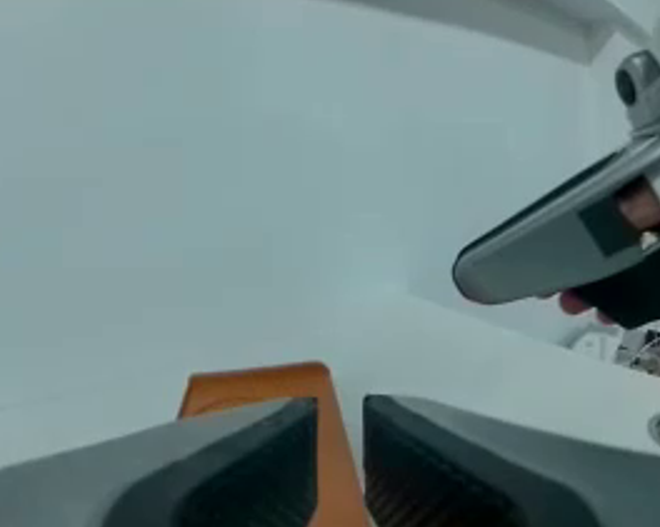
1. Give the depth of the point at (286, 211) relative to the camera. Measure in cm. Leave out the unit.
58.8
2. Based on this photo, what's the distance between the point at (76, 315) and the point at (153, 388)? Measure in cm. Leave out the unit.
14.2
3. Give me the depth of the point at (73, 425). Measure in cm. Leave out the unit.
40.3
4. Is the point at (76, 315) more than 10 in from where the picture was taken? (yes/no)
Yes
